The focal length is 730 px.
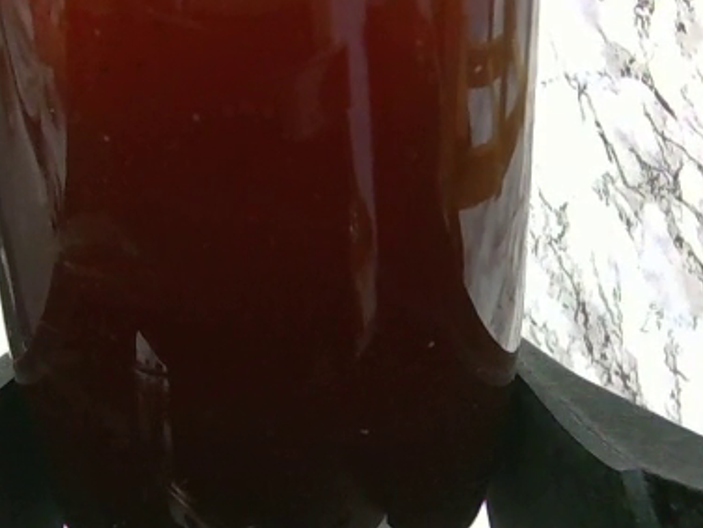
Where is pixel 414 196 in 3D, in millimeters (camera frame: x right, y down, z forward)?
(6, -7, 75)

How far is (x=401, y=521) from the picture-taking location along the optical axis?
98 mm

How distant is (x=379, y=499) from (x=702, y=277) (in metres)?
0.224

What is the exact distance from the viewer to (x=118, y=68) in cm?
6.4

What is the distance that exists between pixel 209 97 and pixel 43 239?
26 millimetres

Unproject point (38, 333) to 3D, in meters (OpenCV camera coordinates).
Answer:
(-0.037, 0.008, 0.084)

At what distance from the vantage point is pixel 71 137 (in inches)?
2.67

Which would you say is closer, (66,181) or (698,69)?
(66,181)

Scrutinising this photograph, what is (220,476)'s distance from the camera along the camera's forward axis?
0.086 metres

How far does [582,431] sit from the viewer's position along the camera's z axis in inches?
3.44

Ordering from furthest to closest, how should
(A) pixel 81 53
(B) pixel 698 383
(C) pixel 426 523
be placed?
1. (B) pixel 698 383
2. (C) pixel 426 523
3. (A) pixel 81 53

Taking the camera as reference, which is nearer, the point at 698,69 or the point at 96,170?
the point at 96,170

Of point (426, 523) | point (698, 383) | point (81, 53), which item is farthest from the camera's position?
point (698, 383)

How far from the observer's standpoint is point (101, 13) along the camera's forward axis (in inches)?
2.44

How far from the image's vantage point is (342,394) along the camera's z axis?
0.272ft

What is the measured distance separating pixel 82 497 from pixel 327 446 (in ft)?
0.117

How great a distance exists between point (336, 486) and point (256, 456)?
11 millimetres

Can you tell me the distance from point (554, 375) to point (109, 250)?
67mm

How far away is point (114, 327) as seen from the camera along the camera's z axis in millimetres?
78

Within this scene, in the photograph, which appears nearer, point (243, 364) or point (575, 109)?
point (243, 364)

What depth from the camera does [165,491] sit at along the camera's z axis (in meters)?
0.088

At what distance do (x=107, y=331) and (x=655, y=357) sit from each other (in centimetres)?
24.0

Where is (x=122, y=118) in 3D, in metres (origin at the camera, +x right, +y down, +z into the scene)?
(-0.021, -0.013, 0.066)
